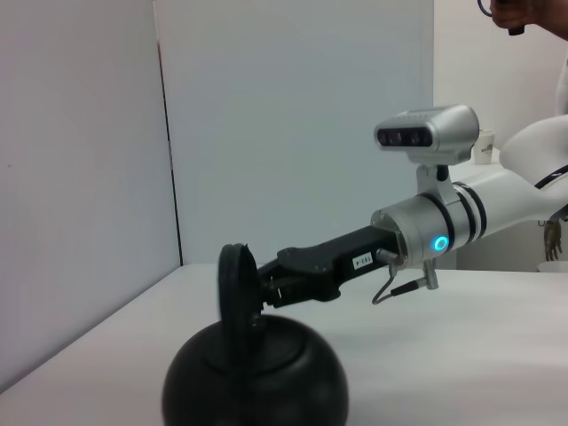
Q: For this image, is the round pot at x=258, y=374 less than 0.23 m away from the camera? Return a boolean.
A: false
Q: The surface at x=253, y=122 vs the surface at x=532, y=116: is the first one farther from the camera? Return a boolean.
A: false
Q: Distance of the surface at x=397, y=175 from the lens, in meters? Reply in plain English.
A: Close to 0.783 m.
